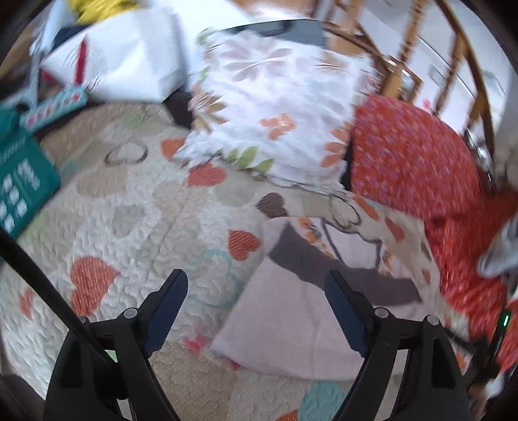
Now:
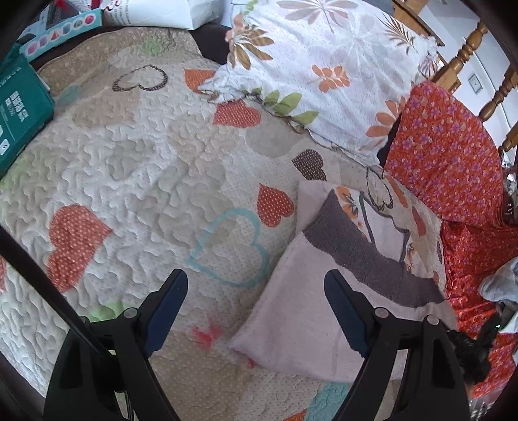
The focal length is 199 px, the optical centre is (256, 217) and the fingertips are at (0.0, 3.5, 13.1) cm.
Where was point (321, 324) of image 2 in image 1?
[292, 331]
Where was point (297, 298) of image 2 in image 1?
[268, 311]
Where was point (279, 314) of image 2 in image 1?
[253, 325]
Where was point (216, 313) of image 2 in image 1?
[201, 327]
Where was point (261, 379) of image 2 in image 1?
[245, 380]
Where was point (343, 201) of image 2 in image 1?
[306, 229]
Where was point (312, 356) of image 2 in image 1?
[289, 358]
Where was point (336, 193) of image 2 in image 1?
[296, 224]
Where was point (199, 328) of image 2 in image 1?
[188, 338]
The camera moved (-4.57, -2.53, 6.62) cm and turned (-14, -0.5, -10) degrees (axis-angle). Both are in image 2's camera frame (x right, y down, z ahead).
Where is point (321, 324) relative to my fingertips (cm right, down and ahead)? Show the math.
In image 1: (292, 331)
Lens distortion: significant, but it mostly cancels in the depth
Without the rotation = (292, 331) rotated by (14, 0.5, 10) degrees = (276, 278)
Parallax in y = 278 - 324 = -46 px
Pixels from centre = 278 - 217 = 61 px
Depth = (focal length * move down - pixels from centre * move ahead) / parallax = (199 * (-2.53) - 61 * 6.62) / (-46) = (-503.47 - 403.82) / (-46) = -907.29 / (-46) = 19.7 cm
Right of the camera: about 7.5 cm
Down from the camera: about 12.4 cm
Offset = (right, down, depth) - fingertips = (7.5, 12.4, 19.7) - (0.0, 3.5, 13.1) = (7.5, 8.9, 6.6) cm
Between the fingers? no
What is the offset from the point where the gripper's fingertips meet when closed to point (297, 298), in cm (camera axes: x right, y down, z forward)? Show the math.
In image 1: (268, 311)
Lens distortion: too large to triangulate
Estimated depth: about 19.3 cm
Right of the camera: about 4.3 cm
Down from the camera: about 8.5 cm
Offset = (right, down, depth) - fingertips = (4.3, 8.5, 19.3) - (0.0, 3.5, 13.1) = (4.3, 5.0, 6.2) cm
Between the fingers? no
